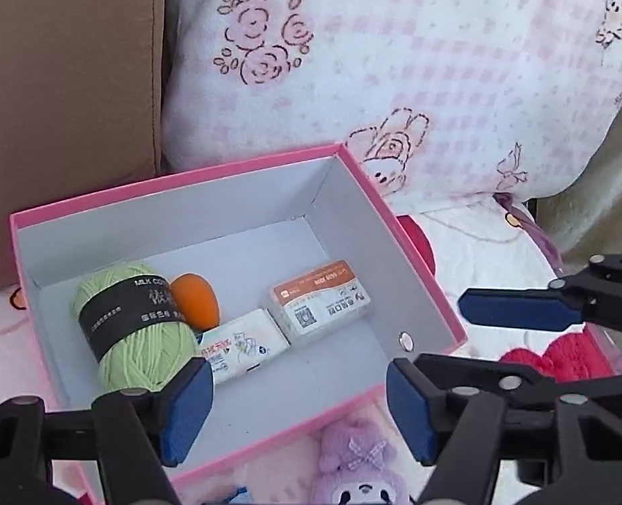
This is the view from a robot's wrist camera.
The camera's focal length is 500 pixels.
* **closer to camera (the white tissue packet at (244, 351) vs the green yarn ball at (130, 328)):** green yarn ball
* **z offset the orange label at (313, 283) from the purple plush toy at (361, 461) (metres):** 0.077
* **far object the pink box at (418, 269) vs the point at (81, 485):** pink box at (418, 269)
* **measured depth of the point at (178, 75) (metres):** 0.372
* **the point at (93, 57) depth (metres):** 0.280
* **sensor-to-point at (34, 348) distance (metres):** 0.358
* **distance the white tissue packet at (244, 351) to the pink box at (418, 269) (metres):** 0.155
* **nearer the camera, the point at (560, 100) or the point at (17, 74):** point at (17, 74)
